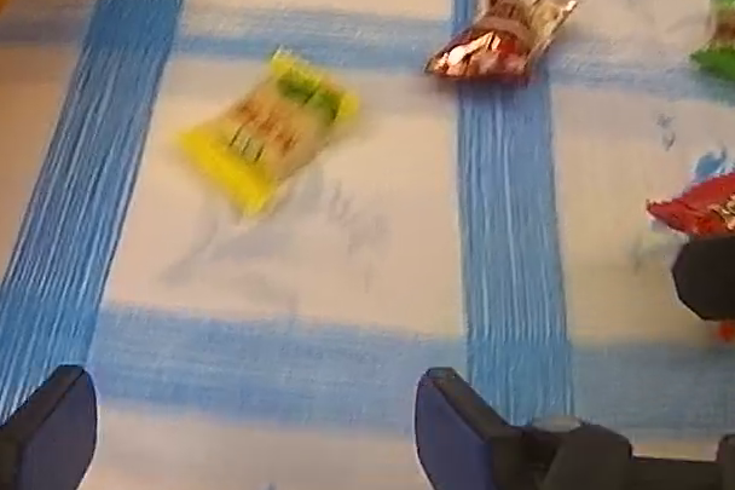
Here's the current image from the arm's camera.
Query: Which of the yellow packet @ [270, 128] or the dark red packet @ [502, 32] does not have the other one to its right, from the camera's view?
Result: The dark red packet.
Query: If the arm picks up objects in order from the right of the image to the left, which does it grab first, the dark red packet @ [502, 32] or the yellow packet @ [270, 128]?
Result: The dark red packet.
